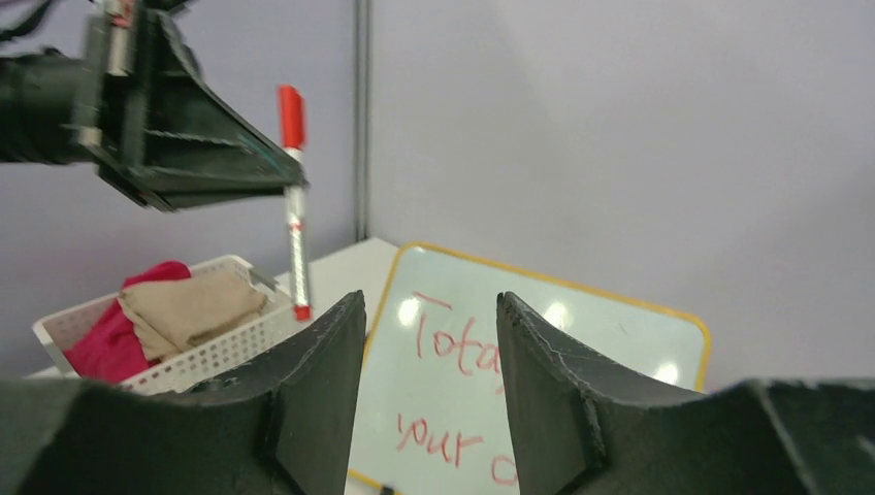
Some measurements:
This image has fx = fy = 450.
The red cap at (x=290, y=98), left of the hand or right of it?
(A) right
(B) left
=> B
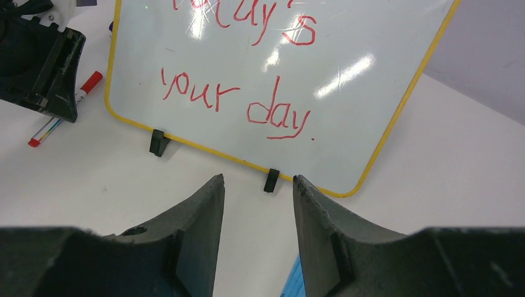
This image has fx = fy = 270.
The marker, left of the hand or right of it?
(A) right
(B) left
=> B
